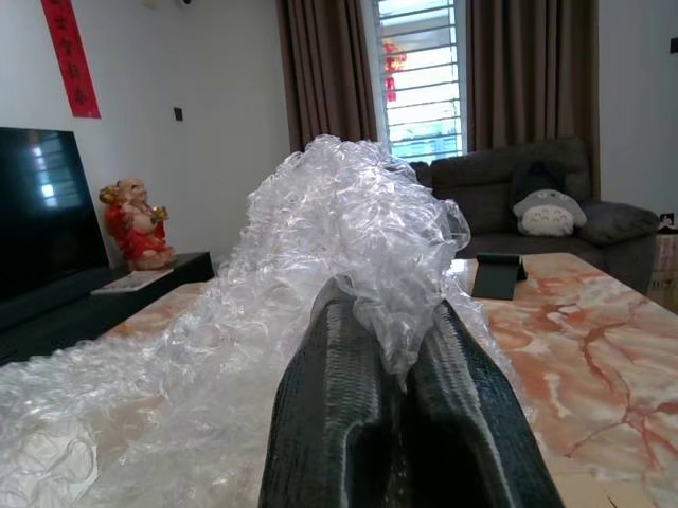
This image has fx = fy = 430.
Does the surface at [414, 387] lie farther from the camera than the surface at [369, 177]? Return JSON.
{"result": false}
Let me know whether the surface at [303, 347] is farther from the camera than 3 cm. Return JSON.
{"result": true}
what is distance of the surface at [426, 252] to the camera
In centimetres, please. Return JSON.
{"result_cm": 8.0}
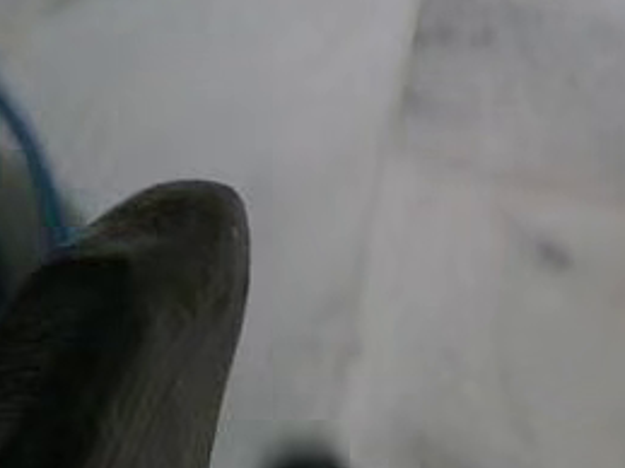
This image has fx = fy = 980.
Does the surface at [208, 230] lie farther from the camera than the surface at [454, 153]? Return JSON.
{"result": false}
Let me know whether the surface at [228, 208] is farther from the camera than 7 cm. Return JSON.
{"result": true}
what is distance of the surface at [515, 124] to the camera
In centimetres, please. Return JSON.
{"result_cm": 71.0}
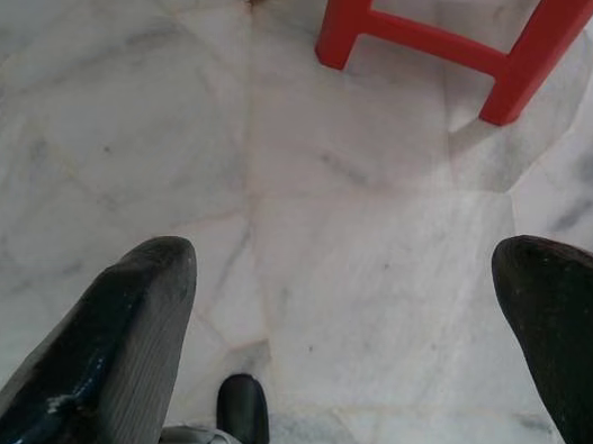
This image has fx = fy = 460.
Does the surface at [129, 214] lie farther from the camera than the surface at [132, 326]? Return JSON.
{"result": true}
Let me know whether the surface at [424, 441] is farther from the camera than 91 cm. Return JSON.
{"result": false}
what is distance of the surface at [409, 139] to the camera
In centimetres, please. Return JSON.
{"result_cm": 77.3}
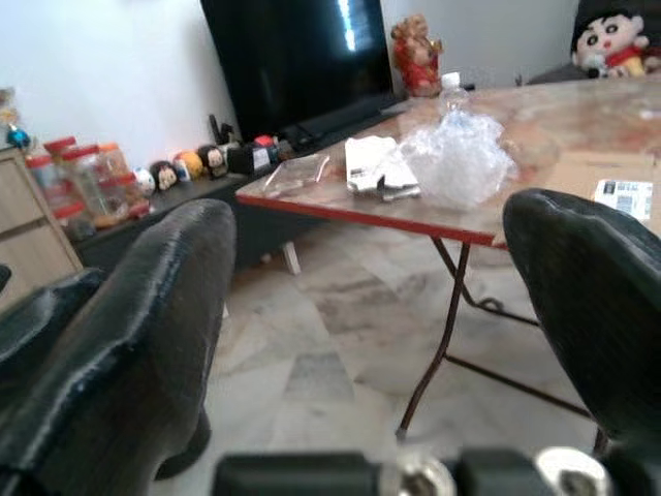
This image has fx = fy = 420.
Does the surface at [637, 392] lie farther from the camera than the surface at [615, 137]? Return JSON.
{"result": false}
Let me know whether the surface at [590, 338] is farther from the camera than 12 cm. Return JSON.
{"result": false}
what is distance of the surface at [568, 219] to the camera
In centimetres, please. Return JSON.
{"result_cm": 7.5}
